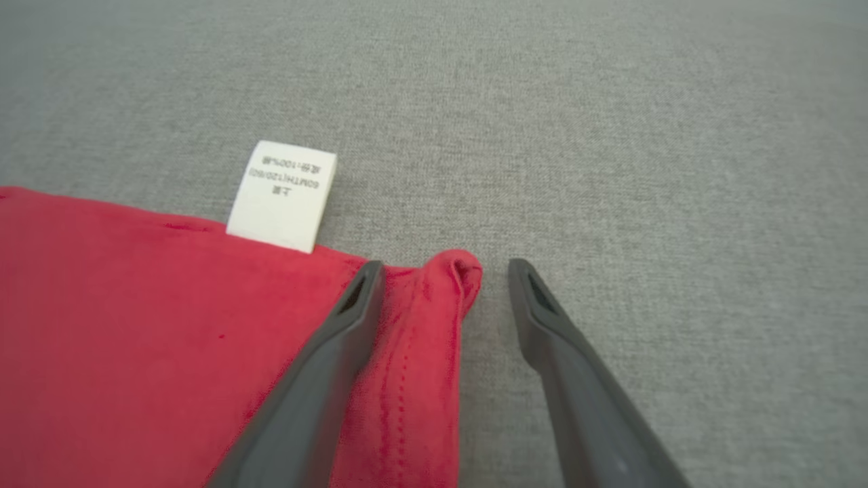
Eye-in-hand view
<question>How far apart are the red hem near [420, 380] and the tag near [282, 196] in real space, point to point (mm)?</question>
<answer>67 mm</answer>
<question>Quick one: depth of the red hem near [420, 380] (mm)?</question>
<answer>80 mm</answer>
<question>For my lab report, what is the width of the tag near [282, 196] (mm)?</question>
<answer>27 mm</answer>
